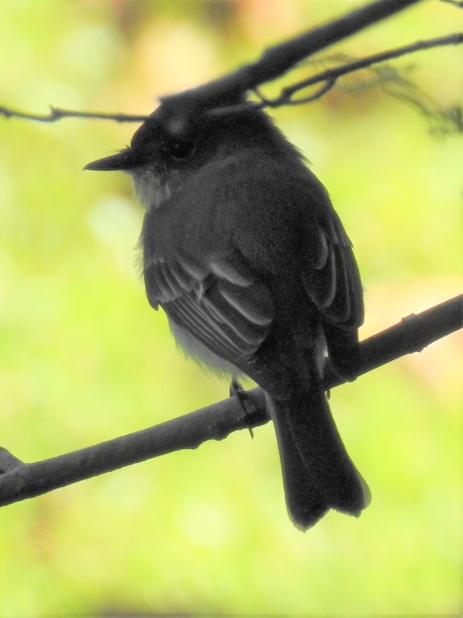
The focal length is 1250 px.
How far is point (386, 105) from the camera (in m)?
0.54
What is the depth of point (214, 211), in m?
0.42
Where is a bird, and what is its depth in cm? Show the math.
Position in the image: (254, 276)
Edges: (174, 97), (350, 514)
Apparent size = √((350 - 174)² + (514 - 97)²) = 453 px
Physical size ≈ 14.5 cm
Distance from the camera = focal length × physical size / apparent size = 1250 × 14.5 / 453 = 40.0 cm
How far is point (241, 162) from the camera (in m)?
0.44
